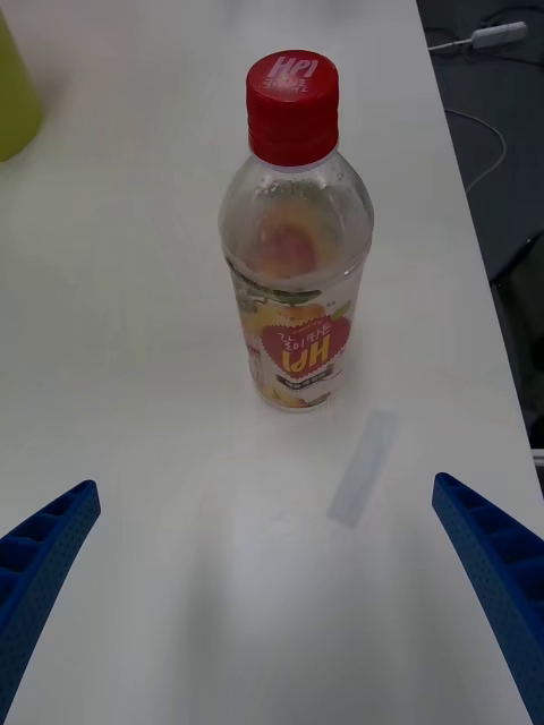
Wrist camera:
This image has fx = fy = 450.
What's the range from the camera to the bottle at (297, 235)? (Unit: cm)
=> ~17.2 centimetres.
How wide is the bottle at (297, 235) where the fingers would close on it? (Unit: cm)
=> ~6.4 centimetres.
